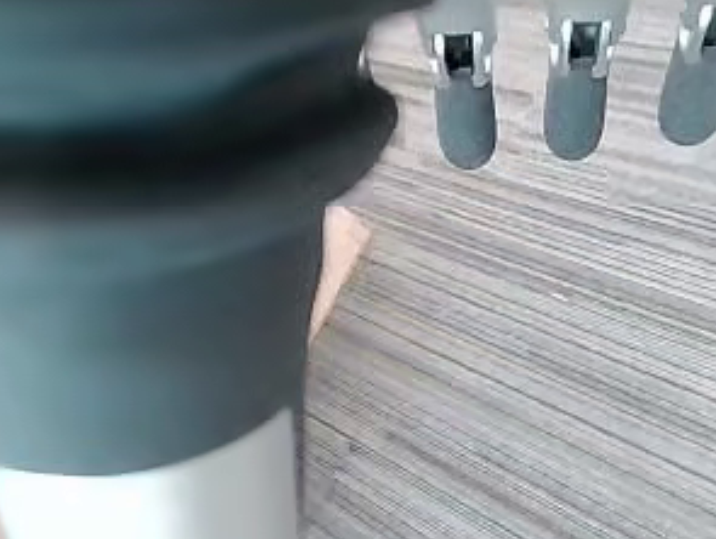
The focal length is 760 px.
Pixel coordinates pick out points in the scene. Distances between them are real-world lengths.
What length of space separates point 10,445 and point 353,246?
74.6cm

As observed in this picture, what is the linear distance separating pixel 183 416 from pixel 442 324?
0.671 m

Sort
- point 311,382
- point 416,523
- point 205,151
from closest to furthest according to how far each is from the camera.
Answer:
point 205,151
point 416,523
point 311,382

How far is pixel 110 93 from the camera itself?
5.0 cm

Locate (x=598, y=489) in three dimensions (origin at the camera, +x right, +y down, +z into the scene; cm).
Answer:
(19.6, 17.9, 59.6)

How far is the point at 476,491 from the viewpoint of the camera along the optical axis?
2.127ft

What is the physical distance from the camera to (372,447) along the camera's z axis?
71.8 cm

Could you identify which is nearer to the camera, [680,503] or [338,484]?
[680,503]

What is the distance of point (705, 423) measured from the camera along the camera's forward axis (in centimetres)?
57.2

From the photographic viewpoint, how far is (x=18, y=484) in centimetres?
6.5

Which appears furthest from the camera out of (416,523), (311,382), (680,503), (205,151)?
(311,382)

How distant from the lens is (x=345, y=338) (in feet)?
2.549

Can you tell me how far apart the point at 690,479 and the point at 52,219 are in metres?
0.605

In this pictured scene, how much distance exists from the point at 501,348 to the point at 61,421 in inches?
25.41

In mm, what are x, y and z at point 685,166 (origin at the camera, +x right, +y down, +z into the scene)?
(281, -87, 654)

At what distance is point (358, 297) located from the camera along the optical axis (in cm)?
78.6

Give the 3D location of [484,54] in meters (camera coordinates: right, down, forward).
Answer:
(0.024, -0.040, 0.149)

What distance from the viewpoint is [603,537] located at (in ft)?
1.907

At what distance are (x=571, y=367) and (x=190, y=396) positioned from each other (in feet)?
2.034

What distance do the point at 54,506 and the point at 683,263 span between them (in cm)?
63.5

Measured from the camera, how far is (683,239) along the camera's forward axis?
2.078 feet

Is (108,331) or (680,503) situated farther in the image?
(680,503)

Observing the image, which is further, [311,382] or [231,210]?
[311,382]
